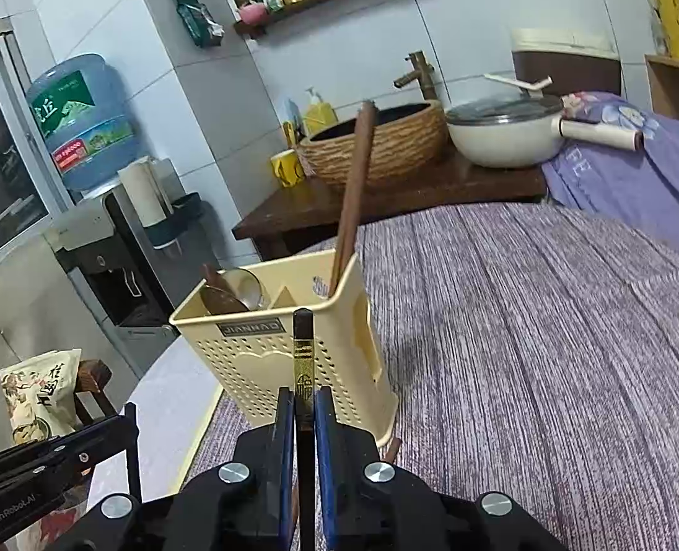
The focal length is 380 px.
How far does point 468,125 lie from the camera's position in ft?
2.336

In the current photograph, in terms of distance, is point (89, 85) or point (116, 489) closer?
point (116, 489)

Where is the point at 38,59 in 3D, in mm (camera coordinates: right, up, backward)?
(-1013, 792, -854)

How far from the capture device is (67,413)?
1.697 ft

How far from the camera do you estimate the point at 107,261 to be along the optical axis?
36.70 inches

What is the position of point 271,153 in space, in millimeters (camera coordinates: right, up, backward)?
(-222, 409, -1218)

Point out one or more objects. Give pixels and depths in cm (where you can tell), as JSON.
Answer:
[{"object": "cream perforated utensil holder", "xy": [284, 358]}, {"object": "purple striped cloth", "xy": [550, 364], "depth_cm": 30.5}]

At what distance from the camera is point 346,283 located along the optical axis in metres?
0.238

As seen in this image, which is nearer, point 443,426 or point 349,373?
point 349,373

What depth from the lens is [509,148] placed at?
0.684 metres

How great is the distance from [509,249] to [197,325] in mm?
412

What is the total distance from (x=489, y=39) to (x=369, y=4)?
1.230 ft

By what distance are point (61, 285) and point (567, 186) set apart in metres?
1.377

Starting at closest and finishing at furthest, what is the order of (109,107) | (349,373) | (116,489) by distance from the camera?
(349,373), (116,489), (109,107)

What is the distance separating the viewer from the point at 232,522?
6.2cm

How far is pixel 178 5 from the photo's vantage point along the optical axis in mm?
837

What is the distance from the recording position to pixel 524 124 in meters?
0.643

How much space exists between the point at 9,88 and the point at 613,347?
157.5 centimetres
